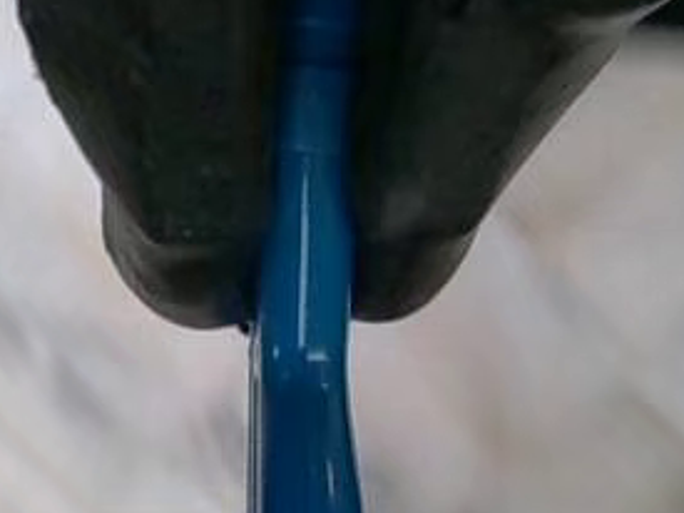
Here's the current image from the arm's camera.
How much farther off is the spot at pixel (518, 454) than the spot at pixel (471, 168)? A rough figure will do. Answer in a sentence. Behind the spot at pixel (471, 168), at a greater camera distance, sits the spot at pixel (518, 454), by 0.85 m.
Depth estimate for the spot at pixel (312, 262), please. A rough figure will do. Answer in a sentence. From the lens, the spot at pixel (312, 262) is about 0.07 m away.
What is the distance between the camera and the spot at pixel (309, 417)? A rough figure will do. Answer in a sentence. Relative to the camera, the spot at pixel (309, 417) sits at a depth of 0.07 m.
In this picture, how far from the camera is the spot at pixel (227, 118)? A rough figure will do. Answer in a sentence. The spot at pixel (227, 118) sits 0.07 m from the camera.
